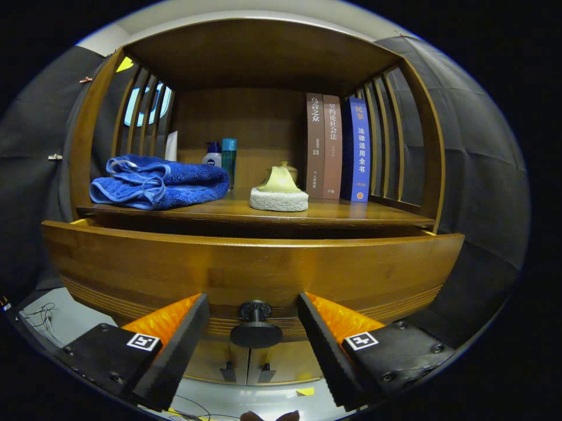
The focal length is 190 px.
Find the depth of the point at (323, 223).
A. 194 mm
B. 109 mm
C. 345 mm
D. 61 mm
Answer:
A
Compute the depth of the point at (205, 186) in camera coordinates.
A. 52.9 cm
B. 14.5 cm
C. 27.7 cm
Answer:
C
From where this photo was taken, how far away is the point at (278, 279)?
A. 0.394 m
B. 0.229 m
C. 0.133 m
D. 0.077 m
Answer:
C
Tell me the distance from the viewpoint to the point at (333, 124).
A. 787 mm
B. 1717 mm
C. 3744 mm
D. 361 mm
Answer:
D
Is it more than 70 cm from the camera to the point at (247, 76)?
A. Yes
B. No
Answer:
B
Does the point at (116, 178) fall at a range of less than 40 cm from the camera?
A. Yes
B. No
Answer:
A
